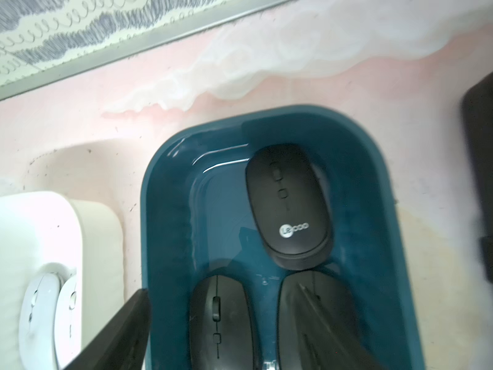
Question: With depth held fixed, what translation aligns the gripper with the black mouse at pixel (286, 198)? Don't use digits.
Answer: fifty-two millimetres right, five millimetres up

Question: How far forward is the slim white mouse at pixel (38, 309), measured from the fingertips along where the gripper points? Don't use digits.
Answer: eighty-six millimetres

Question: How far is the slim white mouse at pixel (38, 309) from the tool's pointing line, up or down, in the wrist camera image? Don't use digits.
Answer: one hundred thirty-nine millimetres down

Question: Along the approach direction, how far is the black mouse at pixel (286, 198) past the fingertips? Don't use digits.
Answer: seventy-seven millimetres

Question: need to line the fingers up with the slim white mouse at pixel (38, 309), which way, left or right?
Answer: left

